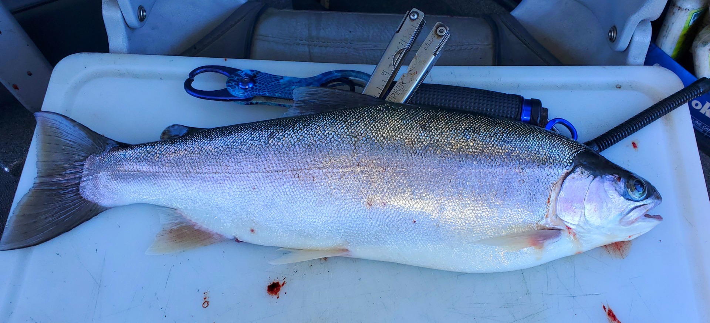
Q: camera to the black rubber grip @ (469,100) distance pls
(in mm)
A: ~323 millimetres
